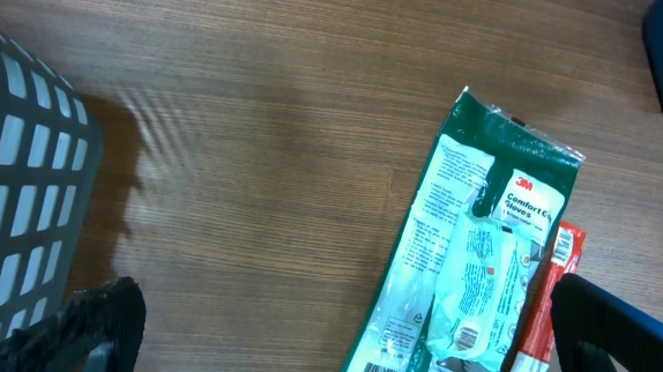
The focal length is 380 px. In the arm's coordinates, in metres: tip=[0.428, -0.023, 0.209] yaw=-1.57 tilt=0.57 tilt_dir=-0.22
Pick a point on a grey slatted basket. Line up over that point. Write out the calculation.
Grey slatted basket: pixel (44, 133)
Going straight down, the gripper lands at: (316, 231)
Error right in the image ≈ -0.154 m
Error up in the image ≈ 0.060 m
Image right, in the arm's axes = (cos(yaw), sin(yaw)) = (cos(-1.57), sin(-1.57)) = (0.001, -1.000)
Image up, in the arm's axes = (-sin(yaw), cos(yaw)) = (1.000, 0.001)
Move = error right × image right + error up × image up = -0.154 × (0.001, -1.000) + 0.060 × (1.000, 0.001) = (0.060, 0.154) m
Target = tip + move = (0.428, -0.023) + (0.060, 0.154) = (0.488, 0.131) m
Distance to move = √(0.060² + 0.154²) = 0.165 m
Lined up already (within 0.02 m)? 0.165 ≥ 0.02, so no
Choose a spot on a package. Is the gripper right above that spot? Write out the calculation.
Package: pixel (488, 148)
Going straight down, the gripper lands at: (316, 231)
Error right in the image ≈ 0.146 m
Error up in the image ≈ 0.073 m
Image right, in the arm's axes = (cos(yaw), sin(yaw)) = (cos(-1.57), sin(-1.57)) = (0.001, -1.000)
Image up, in the arm's axes = (-sin(yaw), cos(yaw)) = (1.000, 0.001)
Move = error right × image right + error up × image up = 0.146 × (0.001, -1.000) + 0.073 × (1.000, 0.001) = (0.073, -0.146) m
Target = tip + move = (0.428, -0.023) + (0.073, -0.146) = (0.501, -0.169) m
Distance to move = √(0.073² + (-0.146)²) = 0.163 m
Lined up (within 0.02 m)? 0.163 ≥ 0.02, so no
